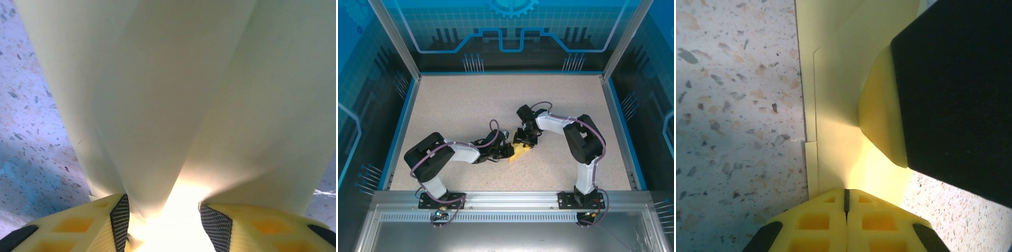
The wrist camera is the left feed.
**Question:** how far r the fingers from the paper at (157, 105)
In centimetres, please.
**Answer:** The fingertips are 5 centimetres from the paper at (157, 105).

